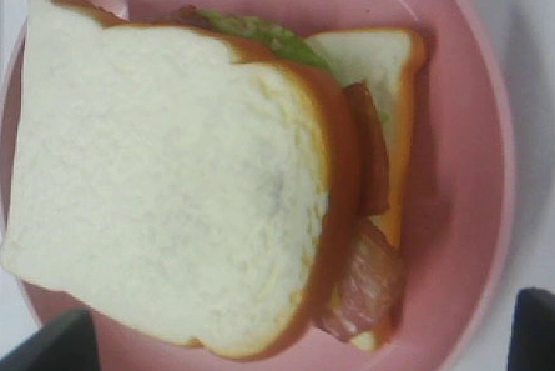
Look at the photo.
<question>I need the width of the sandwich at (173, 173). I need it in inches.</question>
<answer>around 6 in</answer>
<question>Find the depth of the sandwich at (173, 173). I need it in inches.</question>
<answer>around 8 in</answer>
